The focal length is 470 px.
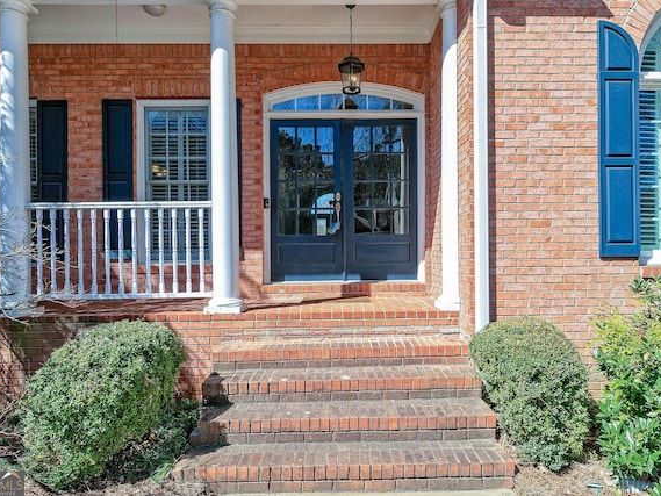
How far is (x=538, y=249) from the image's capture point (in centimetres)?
441

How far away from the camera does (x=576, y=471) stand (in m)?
3.41

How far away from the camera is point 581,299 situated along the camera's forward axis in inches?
174

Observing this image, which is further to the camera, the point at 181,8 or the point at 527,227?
the point at 181,8

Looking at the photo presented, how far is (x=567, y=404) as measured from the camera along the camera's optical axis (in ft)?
11.2

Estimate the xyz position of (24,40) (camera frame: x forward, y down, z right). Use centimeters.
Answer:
(456, -205, -301)

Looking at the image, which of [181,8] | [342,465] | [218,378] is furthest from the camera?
[181,8]

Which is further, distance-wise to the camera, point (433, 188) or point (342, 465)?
point (433, 188)

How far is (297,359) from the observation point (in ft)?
13.7

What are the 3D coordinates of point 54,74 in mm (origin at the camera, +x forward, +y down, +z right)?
(5756, -2148, -3433)

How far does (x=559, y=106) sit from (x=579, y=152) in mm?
471

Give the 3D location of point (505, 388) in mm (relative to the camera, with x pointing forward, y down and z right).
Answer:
(3563, 1060, 1321)

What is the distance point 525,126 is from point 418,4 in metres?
1.78

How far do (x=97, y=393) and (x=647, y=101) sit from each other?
5.57 metres

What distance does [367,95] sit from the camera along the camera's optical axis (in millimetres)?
6045

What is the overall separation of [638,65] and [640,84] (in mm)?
286

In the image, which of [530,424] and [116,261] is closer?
[530,424]

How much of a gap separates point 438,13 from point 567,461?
4476 mm

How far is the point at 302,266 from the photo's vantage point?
20.1 feet

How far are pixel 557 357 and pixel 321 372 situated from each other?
6.18 feet

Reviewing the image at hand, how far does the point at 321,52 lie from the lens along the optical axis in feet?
19.1

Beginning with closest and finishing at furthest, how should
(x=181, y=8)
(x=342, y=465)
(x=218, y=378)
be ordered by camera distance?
(x=342, y=465) → (x=218, y=378) → (x=181, y=8)

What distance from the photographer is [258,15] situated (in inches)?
216
